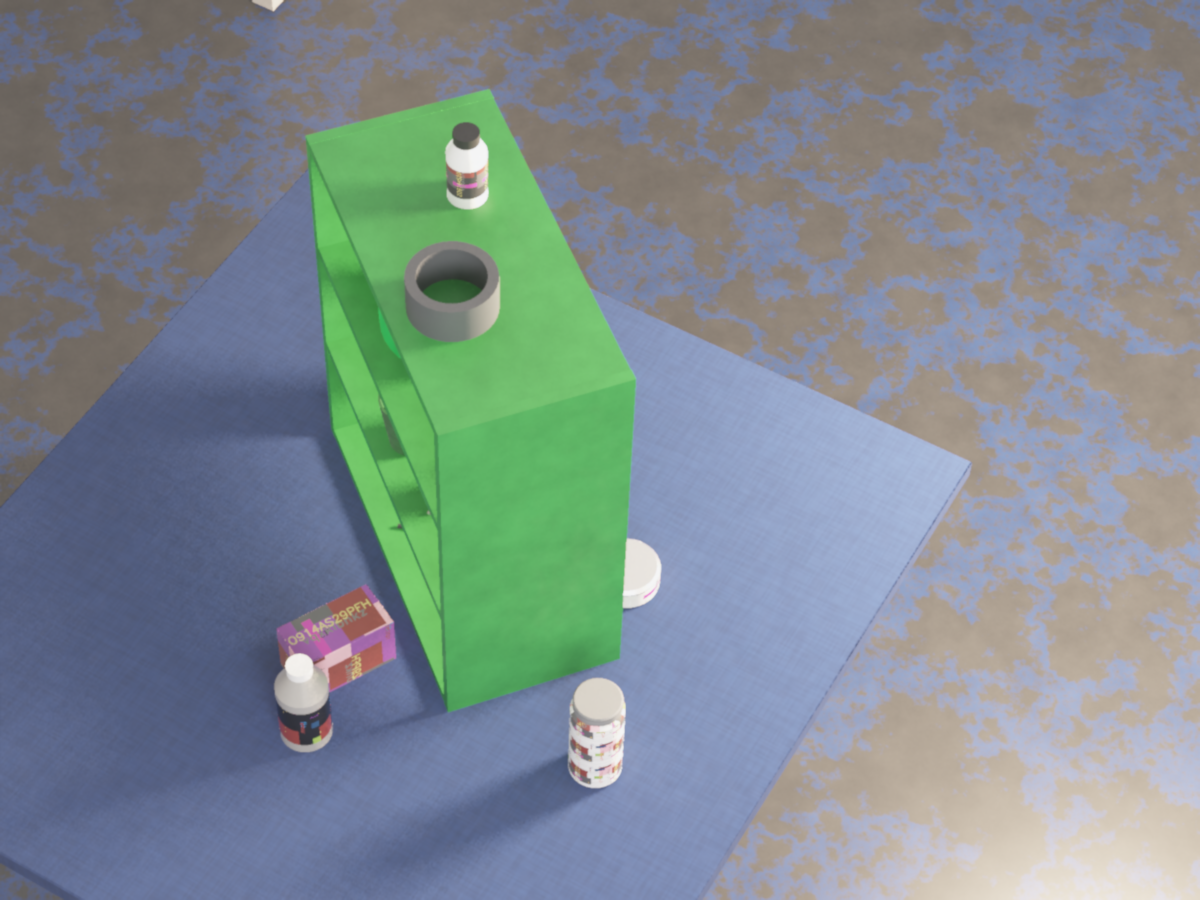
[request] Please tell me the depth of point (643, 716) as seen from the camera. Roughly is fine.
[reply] It's 10 feet away.
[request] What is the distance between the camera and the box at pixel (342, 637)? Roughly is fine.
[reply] That's 10 feet.
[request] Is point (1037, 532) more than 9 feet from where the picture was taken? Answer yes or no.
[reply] Yes.
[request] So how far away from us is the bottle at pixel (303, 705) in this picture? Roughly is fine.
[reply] Its depth is about 10 feet.
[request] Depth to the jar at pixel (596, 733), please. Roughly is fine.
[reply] I'd estimate 10 feet.
